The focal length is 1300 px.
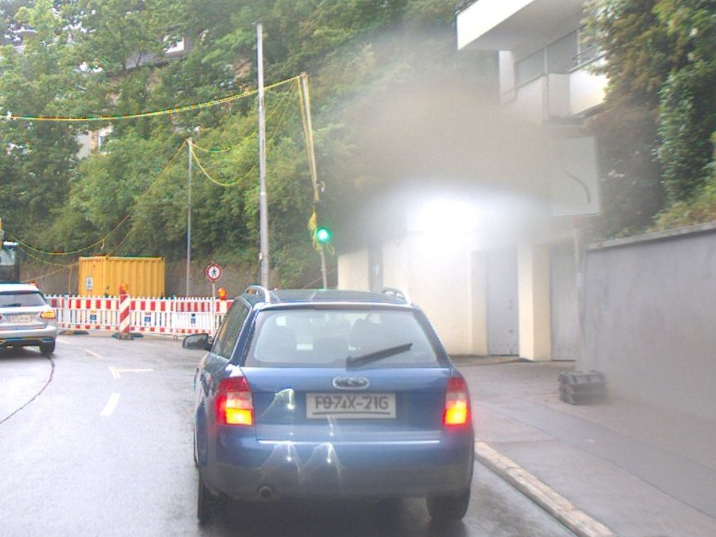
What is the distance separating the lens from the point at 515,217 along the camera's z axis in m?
24.2

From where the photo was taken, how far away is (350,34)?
41.4 meters

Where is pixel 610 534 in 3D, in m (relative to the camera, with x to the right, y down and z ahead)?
(1.45, 1.46, 7.48)

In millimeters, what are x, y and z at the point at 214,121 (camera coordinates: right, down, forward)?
(-5258, -5155, 47701)

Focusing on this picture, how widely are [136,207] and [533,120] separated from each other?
796 inches

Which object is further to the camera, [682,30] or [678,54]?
[678,54]

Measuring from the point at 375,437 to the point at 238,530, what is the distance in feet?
3.74

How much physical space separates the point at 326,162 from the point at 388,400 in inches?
1174

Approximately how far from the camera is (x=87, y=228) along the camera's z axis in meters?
53.5

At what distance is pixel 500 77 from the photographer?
40.8 metres

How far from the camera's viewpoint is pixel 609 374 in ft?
50.8

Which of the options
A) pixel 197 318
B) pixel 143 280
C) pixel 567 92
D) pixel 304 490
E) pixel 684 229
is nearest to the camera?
pixel 304 490

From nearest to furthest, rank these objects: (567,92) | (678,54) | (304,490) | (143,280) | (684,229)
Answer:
(304,490) < (684,229) < (678,54) < (567,92) < (143,280)

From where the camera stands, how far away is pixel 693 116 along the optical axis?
1487 cm

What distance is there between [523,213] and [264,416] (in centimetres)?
1724

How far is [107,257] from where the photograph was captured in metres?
43.3

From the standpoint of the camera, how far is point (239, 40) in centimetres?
4762

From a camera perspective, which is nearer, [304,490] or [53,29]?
[304,490]

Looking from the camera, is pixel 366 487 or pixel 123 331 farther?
pixel 123 331

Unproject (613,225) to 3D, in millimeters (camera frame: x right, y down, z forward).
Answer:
(3264, -526, 16673)

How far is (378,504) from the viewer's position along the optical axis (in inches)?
280

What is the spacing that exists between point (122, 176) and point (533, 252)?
27810 mm

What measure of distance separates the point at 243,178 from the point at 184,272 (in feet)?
21.6
